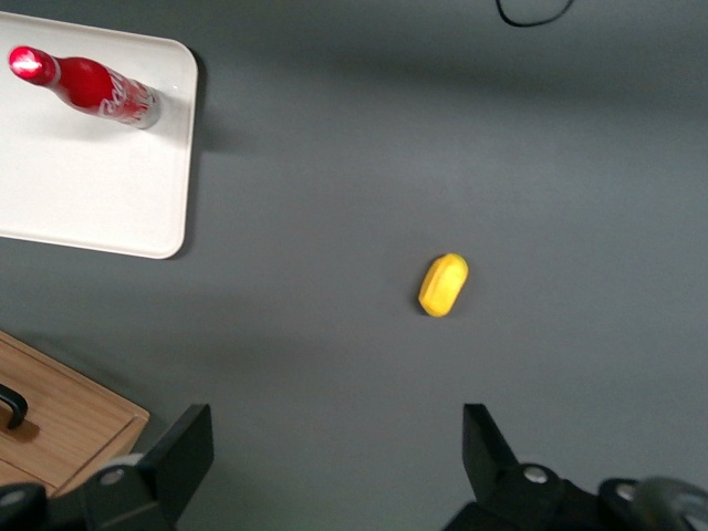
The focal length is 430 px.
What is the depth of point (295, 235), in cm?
54.9
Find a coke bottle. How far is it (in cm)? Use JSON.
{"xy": [86, 82], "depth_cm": 38.9}
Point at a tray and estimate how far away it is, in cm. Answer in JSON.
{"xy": [133, 211], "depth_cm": 53.8}
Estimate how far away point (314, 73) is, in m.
0.516
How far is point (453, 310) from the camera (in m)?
0.569
